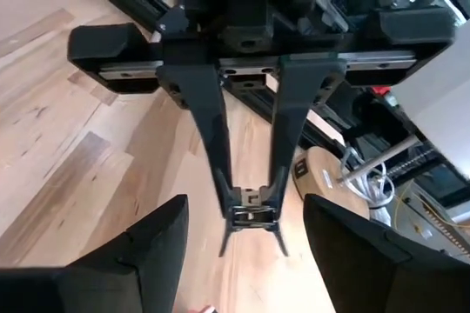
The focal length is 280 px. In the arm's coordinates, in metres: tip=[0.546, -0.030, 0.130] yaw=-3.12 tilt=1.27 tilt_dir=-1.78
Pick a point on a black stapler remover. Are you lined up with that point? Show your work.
Black stapler remover: pixel (251, 209)
Spot straight below the gripper: (117, 307)
Gap right in the image ≈ 0.019 m
Gap up in the image ≈ 0.020 m
Image right, in the arm's axes = (cos(yaw), sin(yaw)) = (cos(-3.12), sin(-3.12)) = (-1.000, -0.022)
Image up, in the arm's axes = (-sin(yaw), cos(yaw)) = (0.022, -1.000)
Move = gap right × image right + gap up × image up = 0.019 × (-1.000, -0.022) + 0.020 × (0.022, -1.000) = (-0.019, -0.020) m
Target = tip + move = (0.546, -0.030) + (-0.019, -0.020) = (0.527, -0.050) m
Distance to move = √((-0.019)² + (-0.020)²) = 0.028 m
Lined up (within 0.02 m)? 0.028 ≥ 0.02, so no
